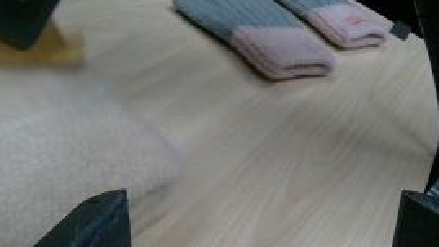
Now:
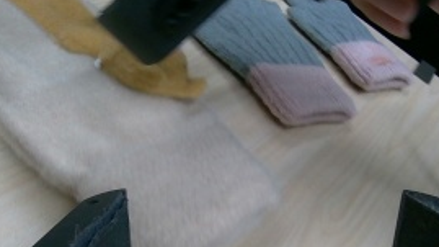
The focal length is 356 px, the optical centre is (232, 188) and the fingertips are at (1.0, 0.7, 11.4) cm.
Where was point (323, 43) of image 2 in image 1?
[300, 9]
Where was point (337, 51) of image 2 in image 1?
[313, 15]
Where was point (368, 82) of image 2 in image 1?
[345, 39]
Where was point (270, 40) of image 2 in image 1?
[249, 8]
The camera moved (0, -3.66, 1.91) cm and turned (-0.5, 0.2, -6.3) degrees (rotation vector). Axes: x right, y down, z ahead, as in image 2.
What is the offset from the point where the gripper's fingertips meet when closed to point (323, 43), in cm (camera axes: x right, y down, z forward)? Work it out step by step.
Same point in image 1: (300, 9)
Lens distortion: small
With the camera's turn undone = (300, 9) rotated by (0.5, -0.2, 6.3) degrees = (318, 14)
Parallax in y = 14 - 43 = -29 px
Pixels from centre = 14 - 188 = -174 px
Depth = (focal length × move down - pixels from centre × move ahead) / parallax = (356 × (-3.66) - (-174) × 1.91) / (-29) = (-1302.96 - (-332.34)) / (-29) = -970.62 / (-29) = 33.5 cm
Right of the camera ≈ 8.7 cm
Down from the camera ≈ -13.7 cm
From the fingertips = (right, down, depth) - fingertips = (8.7, -13.7, 33.5) - (1.0, 0.7, 11.4) = (7.7, -14.4, 22.1) cm
Between the fingers? no
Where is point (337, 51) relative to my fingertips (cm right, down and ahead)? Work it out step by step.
Same point in image 1: (313, 15)
Lens distortion: small
With the camera's turn undone = (313, 15) rotated by (0.5, -0.2, 6.3) degrees = (331, 21)
Parallax in y = 21 - 51 = -30 px
Pixels from centre = 21 - 188 = -167 px
Depth = (focal length × move down - pixels from centre × move ahead) / parallax = (356 × (-3.66) - (-167) × 1.91) / (-30) = (-1302.96 - (-318.97)) / (-30) = -983.99 / (-30) = 32.8 cm
Right of the camera = (x - centre x) × depth / focal length = (337 - 232) × 32.8 / 356 = 9.7 cm
Down from the camera = (y - centre y) × depth / focal length = (51 - 188) × 32.8 / 356 = -12.6 cm
From the fingertips = (right, down, depth) - fingertips = (9.7, -12.6, 32.8) - (1.0, 0.7, 11.4) = (8.7, -13.3, 21.4) cm
Between the fingers? no
